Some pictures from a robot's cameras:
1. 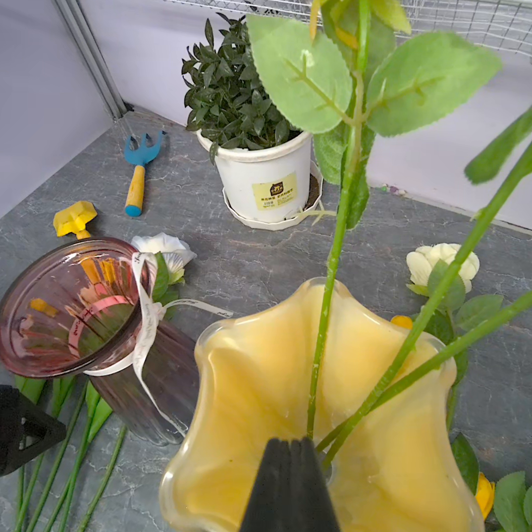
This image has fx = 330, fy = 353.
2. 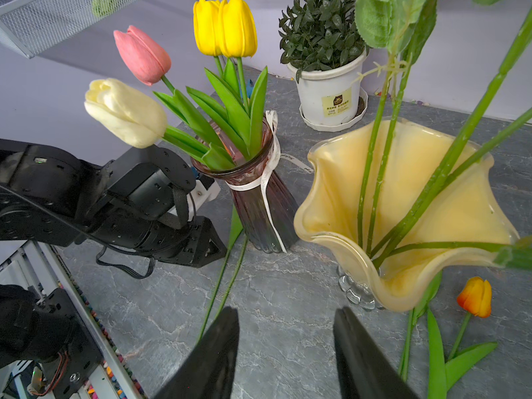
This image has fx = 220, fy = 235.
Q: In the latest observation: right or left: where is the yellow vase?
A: Right
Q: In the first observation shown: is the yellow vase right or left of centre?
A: Right
